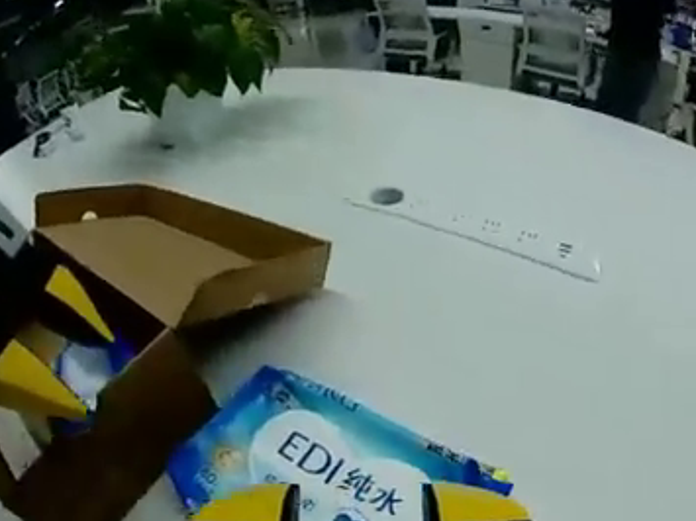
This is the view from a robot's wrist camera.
**Work out how far the spot at (75, 504) is from the spot at (477, 192). Report lengths in centimetres. Answer in JSON.**
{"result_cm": 50.0}

**depth of the spot at (393, 245) relative to the spot at (683, 469), how much more
Report lengths in centimetres. Answer in JSON.**
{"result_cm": 22.1}

**Could you work out the distance between the spot at (393, 245) and the spot at (683, 469) (centimetres)? Answer in JSON.**
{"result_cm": 33.1}

**Compared with the spot at (430, 136), is the spot at (477, 192) closer to the camera? Answer in JSON.**
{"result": true}

